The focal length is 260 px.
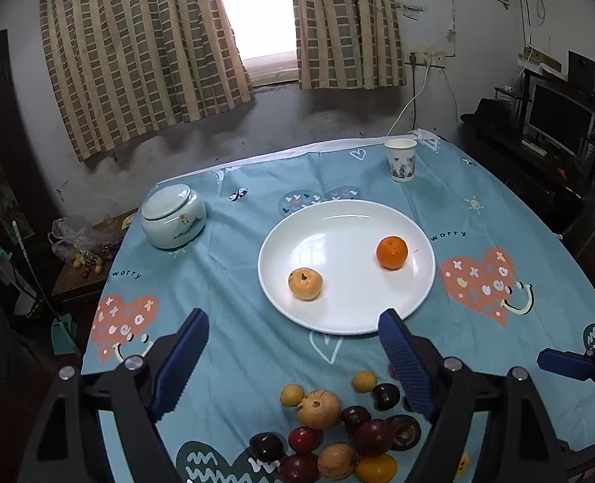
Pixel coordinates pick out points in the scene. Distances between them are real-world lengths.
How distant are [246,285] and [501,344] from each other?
37.7 cm

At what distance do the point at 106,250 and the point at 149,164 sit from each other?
1.480 feet

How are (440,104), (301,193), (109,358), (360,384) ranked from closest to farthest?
1. (360,384)
2. (109,358)
3. (301,193)
4. (440,104)

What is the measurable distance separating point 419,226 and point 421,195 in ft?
0.30

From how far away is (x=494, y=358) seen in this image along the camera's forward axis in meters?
0.23

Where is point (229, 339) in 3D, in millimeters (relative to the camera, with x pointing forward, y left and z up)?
(312, 89, -128)

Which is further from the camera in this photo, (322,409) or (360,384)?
(360,384)

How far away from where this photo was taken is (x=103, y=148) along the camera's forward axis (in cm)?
83.6

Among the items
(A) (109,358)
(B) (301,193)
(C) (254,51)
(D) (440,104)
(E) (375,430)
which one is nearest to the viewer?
(E) (375,430)

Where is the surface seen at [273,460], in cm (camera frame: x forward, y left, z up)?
(19.1, 2.3, -22.1)

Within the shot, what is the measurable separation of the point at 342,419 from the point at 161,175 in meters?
1.22

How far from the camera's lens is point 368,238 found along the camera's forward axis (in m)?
0.41

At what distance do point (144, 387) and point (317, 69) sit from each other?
104.7cm

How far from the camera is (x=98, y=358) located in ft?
0.93

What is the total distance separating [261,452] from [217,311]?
0.676 feet

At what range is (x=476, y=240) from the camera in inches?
14.52

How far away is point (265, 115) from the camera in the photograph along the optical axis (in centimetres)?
102.0

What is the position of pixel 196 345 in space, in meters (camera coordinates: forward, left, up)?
(0.098, 0.043, -0.044)

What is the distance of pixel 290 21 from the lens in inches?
29.88

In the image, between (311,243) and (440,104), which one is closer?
(311,243)

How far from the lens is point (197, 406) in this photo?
245 mm

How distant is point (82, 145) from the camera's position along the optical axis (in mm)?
818

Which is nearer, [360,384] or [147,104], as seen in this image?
[360,384]
